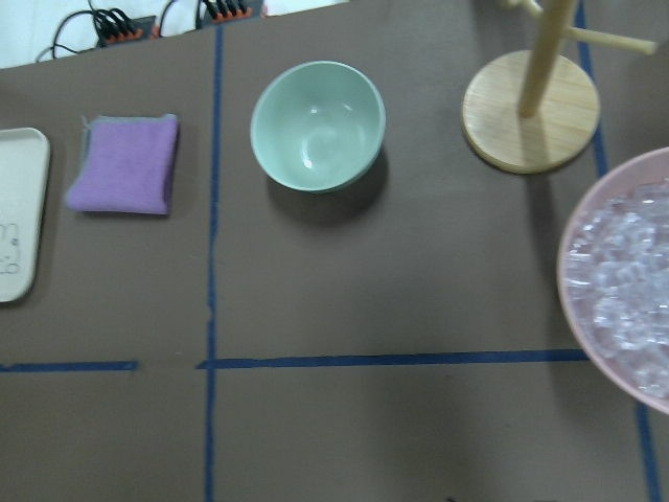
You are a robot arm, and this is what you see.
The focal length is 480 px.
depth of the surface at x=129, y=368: 530 mm
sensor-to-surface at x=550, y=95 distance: 476 mm
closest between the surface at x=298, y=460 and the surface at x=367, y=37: the surface at x=298, y=460
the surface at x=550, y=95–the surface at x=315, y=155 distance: 243 mm
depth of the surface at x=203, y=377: 509 mm
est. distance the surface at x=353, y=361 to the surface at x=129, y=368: 251 mm
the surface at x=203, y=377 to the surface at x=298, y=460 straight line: 131 mm
